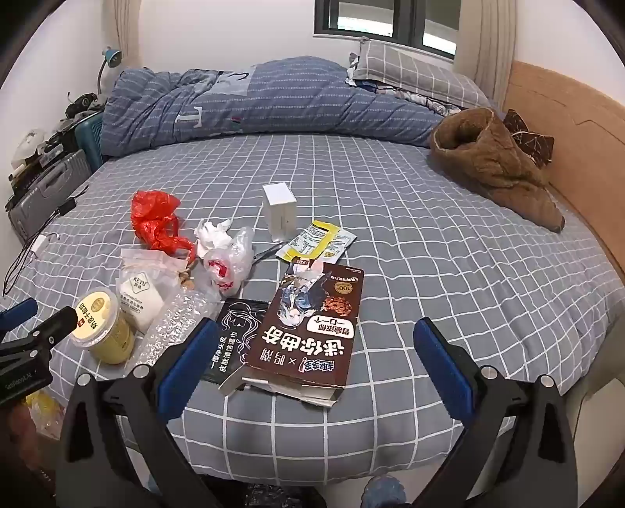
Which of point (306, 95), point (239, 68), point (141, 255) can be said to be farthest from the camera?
point (239, 68)

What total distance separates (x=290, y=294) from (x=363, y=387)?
0.12m

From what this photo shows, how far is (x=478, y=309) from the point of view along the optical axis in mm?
291

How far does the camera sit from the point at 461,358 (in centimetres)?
7.1

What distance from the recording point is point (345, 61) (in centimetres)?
90.8

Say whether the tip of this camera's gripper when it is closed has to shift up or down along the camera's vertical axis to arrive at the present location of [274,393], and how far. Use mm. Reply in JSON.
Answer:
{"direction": "down", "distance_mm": 99}

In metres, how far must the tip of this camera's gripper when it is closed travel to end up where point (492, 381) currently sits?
0.09

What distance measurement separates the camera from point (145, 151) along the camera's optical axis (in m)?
0.76

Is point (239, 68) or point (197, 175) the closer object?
point (197, 175)

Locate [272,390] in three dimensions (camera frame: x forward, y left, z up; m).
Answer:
(0.193, 0.042, -0.124)

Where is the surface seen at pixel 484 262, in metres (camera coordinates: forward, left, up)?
(0.357, -0.299, -0.013)

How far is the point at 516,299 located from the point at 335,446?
34.4 centimetres

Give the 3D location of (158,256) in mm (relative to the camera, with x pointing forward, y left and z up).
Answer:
(281, 222, -2)

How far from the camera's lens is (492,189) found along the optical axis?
52.5 cm

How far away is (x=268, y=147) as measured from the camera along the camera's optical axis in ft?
2.36

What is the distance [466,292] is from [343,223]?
0.24 metres

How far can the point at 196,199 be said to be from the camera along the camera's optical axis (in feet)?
1.55

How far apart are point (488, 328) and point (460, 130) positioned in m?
0.57

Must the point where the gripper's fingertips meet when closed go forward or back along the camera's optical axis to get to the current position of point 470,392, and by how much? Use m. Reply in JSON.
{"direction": "back", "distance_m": 0.074}

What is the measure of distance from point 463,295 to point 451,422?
0.19m

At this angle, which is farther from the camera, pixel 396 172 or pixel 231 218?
pixel 396 172

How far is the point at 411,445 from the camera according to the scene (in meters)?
0.18

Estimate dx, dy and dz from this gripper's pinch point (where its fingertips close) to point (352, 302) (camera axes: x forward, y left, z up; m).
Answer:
(0.116, -0.034, -0.012)

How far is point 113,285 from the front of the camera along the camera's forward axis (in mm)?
283

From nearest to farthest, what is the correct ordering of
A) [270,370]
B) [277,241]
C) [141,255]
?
[270,370]
[141,255]
[277,241]

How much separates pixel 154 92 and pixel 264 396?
1.13 metres

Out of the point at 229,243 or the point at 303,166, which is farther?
the point at 303,166
